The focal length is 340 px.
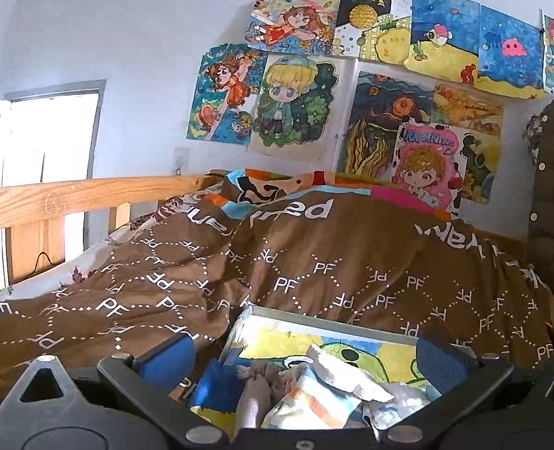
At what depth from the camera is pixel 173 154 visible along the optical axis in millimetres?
1249

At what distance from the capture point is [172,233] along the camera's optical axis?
644 mm

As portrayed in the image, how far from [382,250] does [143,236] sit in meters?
0.443

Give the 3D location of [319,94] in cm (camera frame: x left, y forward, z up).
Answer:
(-13.6, 109.5, 44.4)

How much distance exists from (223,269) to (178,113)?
0.868m

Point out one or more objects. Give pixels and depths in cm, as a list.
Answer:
- wooden bed rail (49,203): 45.6 cm
- pale sock (256,391): 30.1 cm
- striped sock (320,401): 27.5 cm
- shallow box (328,320): 51.0 cm
- white cloth (397,401): 29.4 cm
- wall (141,52): 124.2 cm

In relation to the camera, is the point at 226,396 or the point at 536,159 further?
the point at 536,159

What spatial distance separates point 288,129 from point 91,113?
928 millimetres

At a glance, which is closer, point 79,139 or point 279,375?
point 279,375

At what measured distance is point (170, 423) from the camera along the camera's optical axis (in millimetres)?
62

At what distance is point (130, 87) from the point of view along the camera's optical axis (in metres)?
1.269

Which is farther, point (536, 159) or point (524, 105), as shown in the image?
point (524, 105)

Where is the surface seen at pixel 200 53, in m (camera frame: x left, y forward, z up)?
(0.302, 1.180, 0.660)

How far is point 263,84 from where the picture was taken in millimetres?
1137

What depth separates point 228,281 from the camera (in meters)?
0.538

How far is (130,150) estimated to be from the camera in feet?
4.253

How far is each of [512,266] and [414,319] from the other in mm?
291

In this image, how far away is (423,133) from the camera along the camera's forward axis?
1022mm
